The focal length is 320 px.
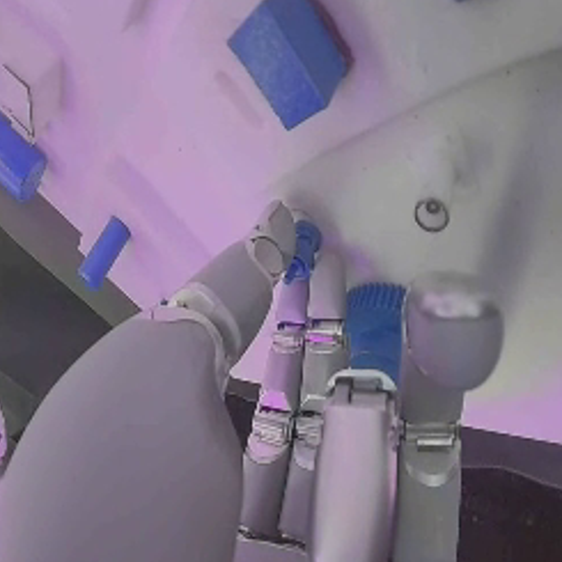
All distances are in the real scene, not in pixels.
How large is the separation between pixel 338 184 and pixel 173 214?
97 millimetres

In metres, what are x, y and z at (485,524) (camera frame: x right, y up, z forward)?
(0.415, -0.341, 0.464)

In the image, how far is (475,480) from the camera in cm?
53.6

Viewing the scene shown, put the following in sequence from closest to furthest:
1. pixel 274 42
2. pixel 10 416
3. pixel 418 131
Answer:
pixel 274 42, pixel 418 131, pixel 10 416

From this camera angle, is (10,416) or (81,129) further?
(10,416)

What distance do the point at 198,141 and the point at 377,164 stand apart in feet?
0.22

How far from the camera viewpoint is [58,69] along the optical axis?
113mm

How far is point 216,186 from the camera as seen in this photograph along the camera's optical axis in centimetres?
13.4

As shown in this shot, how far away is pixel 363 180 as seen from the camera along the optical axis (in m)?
0.10

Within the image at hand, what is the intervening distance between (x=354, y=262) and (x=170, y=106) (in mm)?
87

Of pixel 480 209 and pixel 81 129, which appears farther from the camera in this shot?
pixel 81 129

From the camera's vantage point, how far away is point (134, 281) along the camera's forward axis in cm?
24.3

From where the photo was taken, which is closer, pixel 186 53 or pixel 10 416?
pixel 186 53

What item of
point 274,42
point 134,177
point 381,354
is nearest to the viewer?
point 274,42

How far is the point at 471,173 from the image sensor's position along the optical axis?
0.08m

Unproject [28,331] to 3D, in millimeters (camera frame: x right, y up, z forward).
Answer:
(-876, -107, 850)

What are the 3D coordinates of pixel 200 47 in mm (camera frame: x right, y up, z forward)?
(-21, 57, 84)

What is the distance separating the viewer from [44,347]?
2.878ft

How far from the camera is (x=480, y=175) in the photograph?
0.260ft

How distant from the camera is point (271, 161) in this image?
104 millimetres

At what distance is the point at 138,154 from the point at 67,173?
0.308 ft

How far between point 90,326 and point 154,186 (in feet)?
3.42

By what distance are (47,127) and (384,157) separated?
19.4cm
